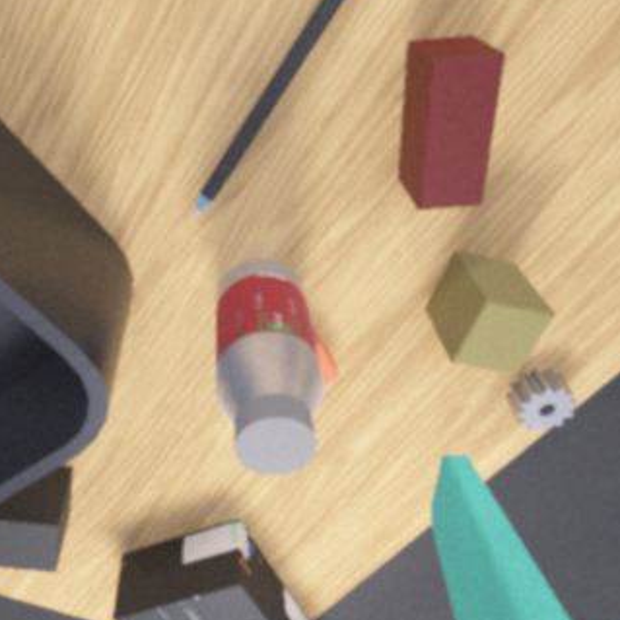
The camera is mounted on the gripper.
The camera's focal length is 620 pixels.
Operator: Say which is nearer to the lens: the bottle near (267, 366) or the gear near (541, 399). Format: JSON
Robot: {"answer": "bottle"}
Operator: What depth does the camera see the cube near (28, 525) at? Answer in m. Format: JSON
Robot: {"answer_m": 0.319}
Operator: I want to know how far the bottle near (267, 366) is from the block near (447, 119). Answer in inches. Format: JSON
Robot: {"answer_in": 4.4}
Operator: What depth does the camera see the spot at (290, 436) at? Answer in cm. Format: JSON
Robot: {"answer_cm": 22.1}
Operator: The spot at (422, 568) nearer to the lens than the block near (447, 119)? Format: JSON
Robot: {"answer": false}
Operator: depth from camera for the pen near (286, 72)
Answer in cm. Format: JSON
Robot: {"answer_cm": 24.5}
